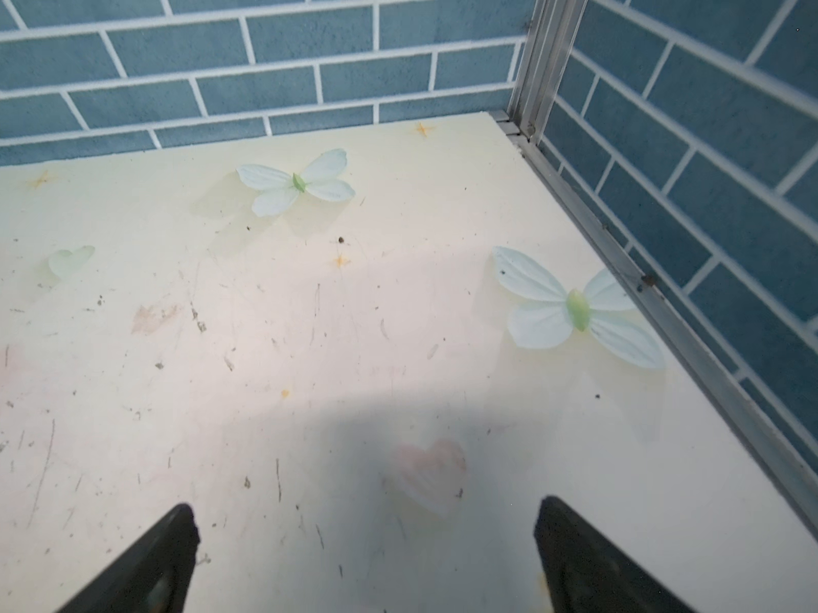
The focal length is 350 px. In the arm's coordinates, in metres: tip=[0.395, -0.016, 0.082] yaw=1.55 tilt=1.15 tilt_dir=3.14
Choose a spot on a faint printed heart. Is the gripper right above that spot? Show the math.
Faint printed heart: pixel (432, 478)
Going straight down, the gripper lands at: (365, 556)
Offset right in the image ≈ 0.032 m
Offset up in the image ≈ 0.029 m
Image right, in the arm's axes = (cos(yaw), sin(yaw)) = (cos(1.55), sin(1.55)) = (0.021, 1.000)
Image up, in the arm's axes = (-sin(yaw), cos(yaw)) = (-1.000, 0.021)
Move = offset right × image right + offset up × image up = 0.032 × (0.021, 1.000) + 0.029 × (-1.000, 0.021) = (-0.028, 0.033) m
New position = tip + move = (0.395, -0.016) + (-0.028, 0.033) = (0.367, 0.017) m
Distance to move = √((-0.028)² + 0.033²) = 0.043 m
Lined up (within 0.02 m)? 0.043 ≥ 0.02, so no
